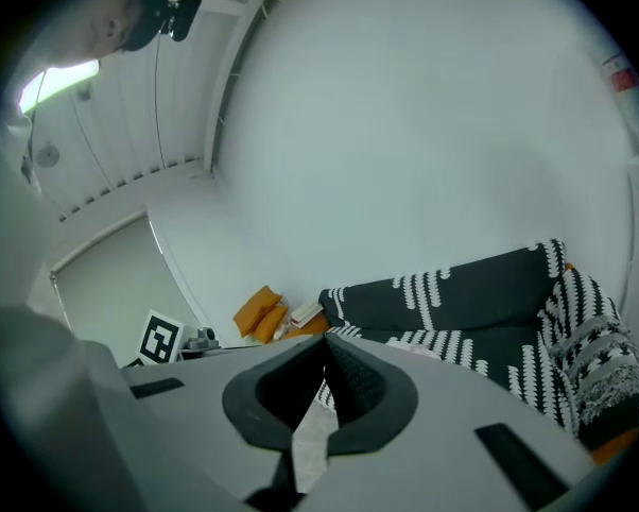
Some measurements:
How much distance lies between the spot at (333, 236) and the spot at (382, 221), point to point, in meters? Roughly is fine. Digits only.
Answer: 0.36
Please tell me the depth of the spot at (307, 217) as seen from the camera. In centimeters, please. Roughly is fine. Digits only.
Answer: 114
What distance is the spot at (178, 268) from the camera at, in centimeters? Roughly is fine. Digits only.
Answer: 151
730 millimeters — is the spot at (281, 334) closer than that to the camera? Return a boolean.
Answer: false
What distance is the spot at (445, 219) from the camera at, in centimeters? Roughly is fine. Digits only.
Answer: 56
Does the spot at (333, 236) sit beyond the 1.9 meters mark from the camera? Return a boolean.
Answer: false
